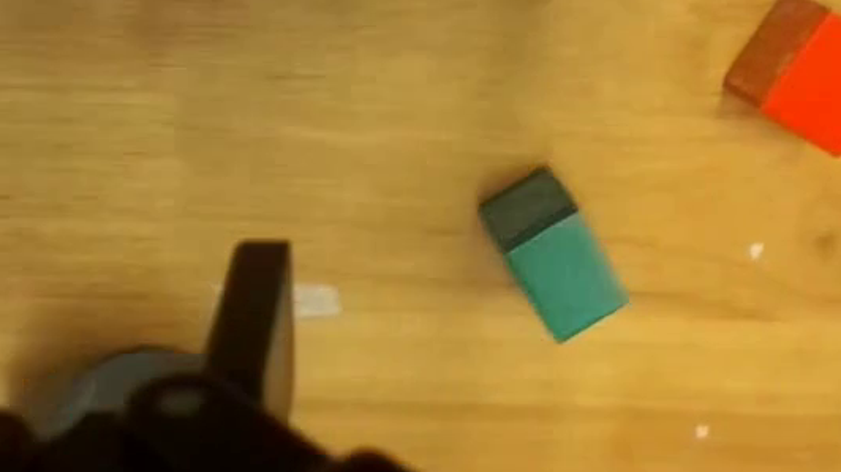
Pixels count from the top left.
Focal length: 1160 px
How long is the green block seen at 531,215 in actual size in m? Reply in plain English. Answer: In real life, the green block seen at 531,215 is about 0.052 metres long.
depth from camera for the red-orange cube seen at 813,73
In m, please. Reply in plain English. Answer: The red-orange cube seen at 813,73 lies at roughly 0.367 metres from the camera.
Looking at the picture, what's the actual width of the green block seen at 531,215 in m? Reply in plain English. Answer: The green block seen at 531,215 has a width of 0.027 metres.
